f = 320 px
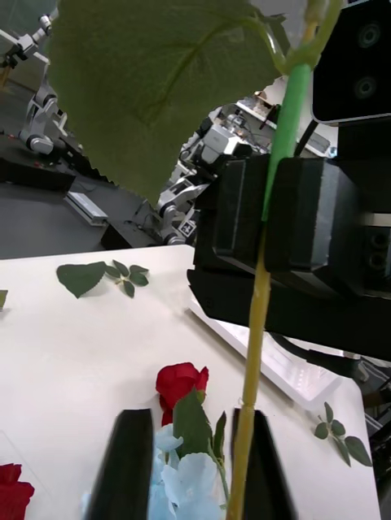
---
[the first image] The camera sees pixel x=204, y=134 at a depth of 2.38 metres.
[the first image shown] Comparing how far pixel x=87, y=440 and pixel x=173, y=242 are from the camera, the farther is pixel x=173, y=242.
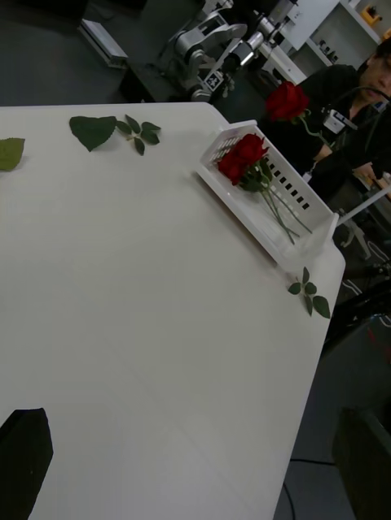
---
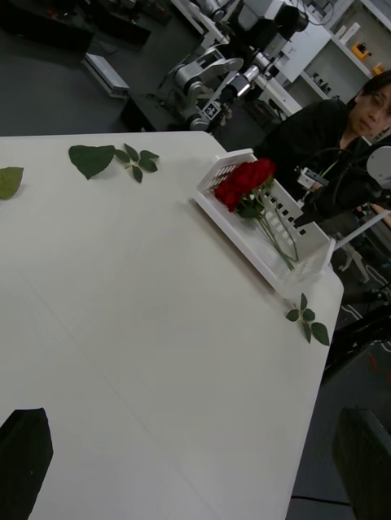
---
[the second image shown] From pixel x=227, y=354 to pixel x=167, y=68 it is 2.54 metres.
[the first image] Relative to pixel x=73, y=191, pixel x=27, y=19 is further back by 0.60 metres.
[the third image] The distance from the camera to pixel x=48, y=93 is 2.04 metres.
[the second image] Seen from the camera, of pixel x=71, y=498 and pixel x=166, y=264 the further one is pixel x=166, y=264.
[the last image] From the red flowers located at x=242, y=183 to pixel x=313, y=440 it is 1.67 metres.
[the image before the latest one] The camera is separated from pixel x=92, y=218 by 0.51 metres.
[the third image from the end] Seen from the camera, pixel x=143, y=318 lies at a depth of 0.61 metres.
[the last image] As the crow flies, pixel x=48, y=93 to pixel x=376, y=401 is 3.18 metres.
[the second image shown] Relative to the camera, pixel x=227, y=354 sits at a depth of 0.52 metres.
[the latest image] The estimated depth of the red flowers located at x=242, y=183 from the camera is 0.78 metres.
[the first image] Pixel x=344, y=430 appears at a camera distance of 0.68 metres.
